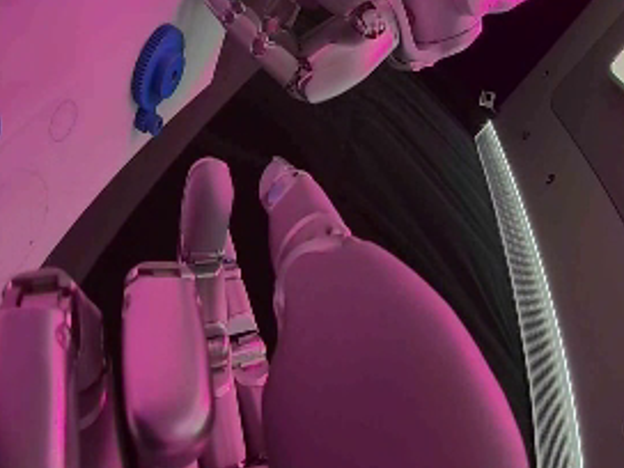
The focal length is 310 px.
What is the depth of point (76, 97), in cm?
15.5
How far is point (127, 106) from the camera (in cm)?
22.1
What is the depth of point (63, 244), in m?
0.22
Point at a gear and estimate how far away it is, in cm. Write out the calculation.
Position in the image: (159, 76)
Edges: (139, 129), (173, 27)
Size in the image = sqrt((173 - 139)**2 + (129 - 27)**2) = 108 px
Real size ~ 7.8 cm
Depth = focal length * real size / size in the image = 310 * 7.8 / 108 = 22.4 cm
